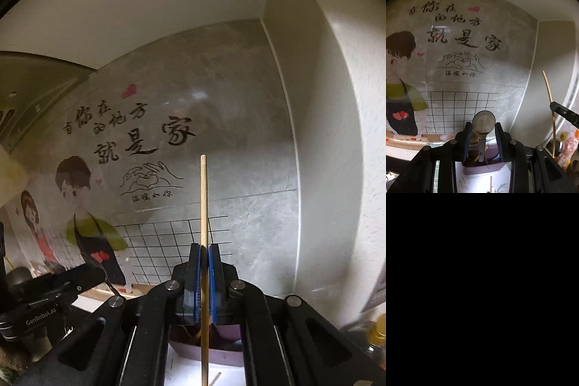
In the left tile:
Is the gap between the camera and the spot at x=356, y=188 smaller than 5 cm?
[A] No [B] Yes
[A]

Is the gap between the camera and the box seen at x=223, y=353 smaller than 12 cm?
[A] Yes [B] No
[B]

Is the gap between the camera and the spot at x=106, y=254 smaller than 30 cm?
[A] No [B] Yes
[A]

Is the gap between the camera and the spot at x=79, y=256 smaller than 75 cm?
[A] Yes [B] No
[A]

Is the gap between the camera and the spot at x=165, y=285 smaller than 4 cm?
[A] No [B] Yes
[A]

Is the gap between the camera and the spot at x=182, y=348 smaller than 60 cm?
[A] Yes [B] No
[A]

